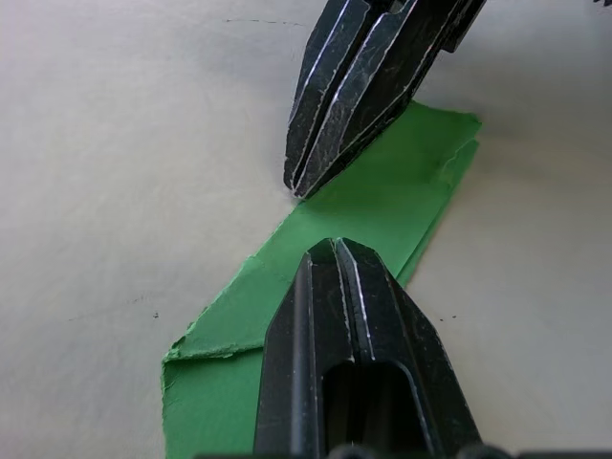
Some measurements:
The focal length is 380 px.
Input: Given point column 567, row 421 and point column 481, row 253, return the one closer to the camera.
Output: point column 567, row 421
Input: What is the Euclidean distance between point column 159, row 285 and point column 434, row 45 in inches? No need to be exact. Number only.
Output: 4
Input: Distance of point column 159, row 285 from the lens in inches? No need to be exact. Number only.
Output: 4
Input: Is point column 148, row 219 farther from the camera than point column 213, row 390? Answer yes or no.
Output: Yes.
